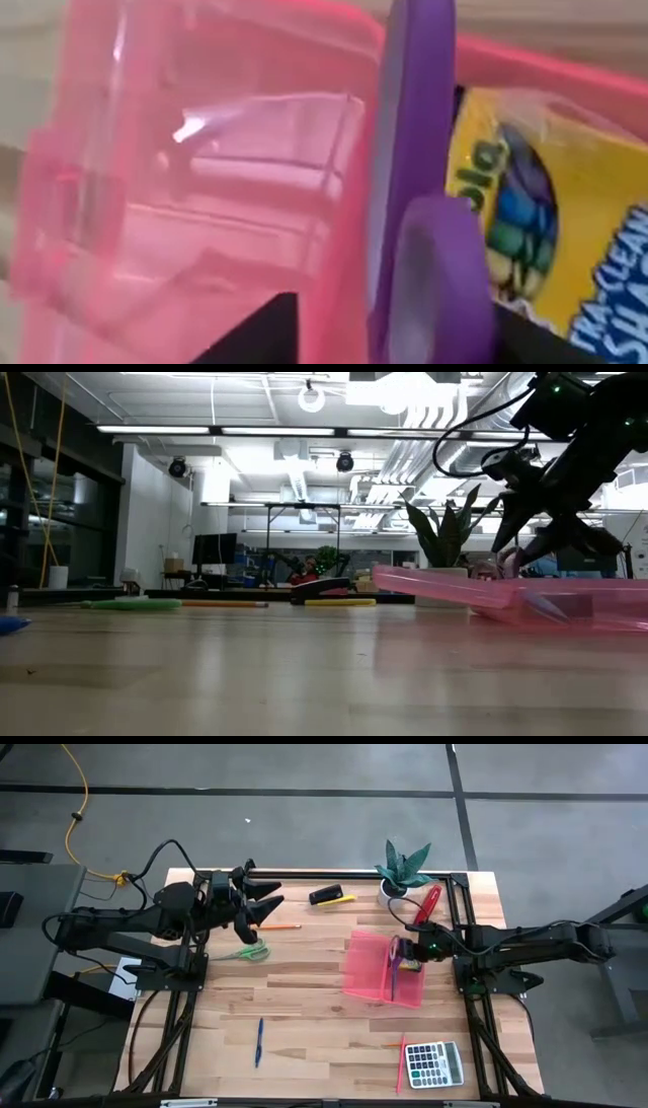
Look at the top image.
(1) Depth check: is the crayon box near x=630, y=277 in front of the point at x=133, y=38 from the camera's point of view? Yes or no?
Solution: Yes.
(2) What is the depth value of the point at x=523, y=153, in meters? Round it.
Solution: 0.16 meters.
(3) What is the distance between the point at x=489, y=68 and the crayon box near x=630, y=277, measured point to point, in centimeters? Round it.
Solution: 7 centimeters.
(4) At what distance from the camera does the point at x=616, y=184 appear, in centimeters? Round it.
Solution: 14 centimeters.
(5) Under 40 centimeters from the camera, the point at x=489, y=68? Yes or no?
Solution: Yes.
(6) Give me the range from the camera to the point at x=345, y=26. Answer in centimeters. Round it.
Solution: 20 centimeters.
